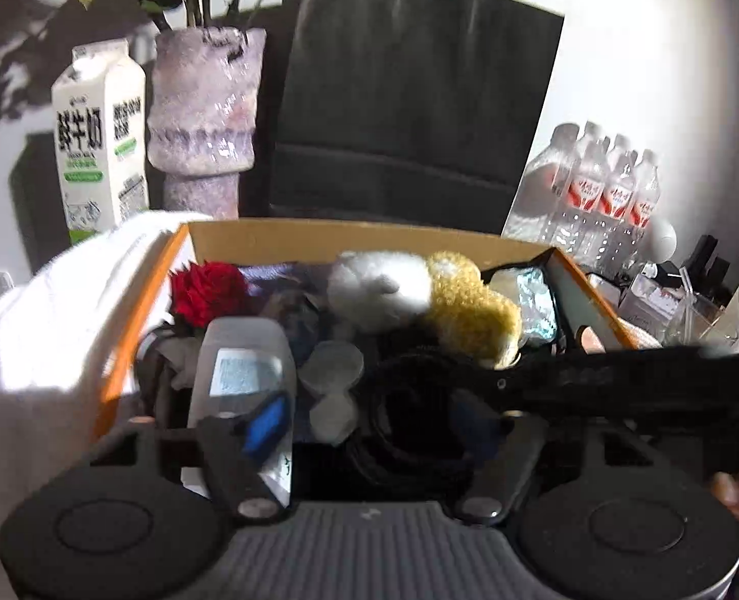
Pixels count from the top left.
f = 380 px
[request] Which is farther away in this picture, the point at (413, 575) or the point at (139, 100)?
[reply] The point at (139, 100)
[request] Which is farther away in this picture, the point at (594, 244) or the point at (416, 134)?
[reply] The point at (594, 244)
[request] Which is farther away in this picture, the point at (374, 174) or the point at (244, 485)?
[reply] The point at (374, 174)
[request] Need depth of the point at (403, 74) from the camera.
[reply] 0.307 m
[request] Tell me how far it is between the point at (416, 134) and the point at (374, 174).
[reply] 0.057 m
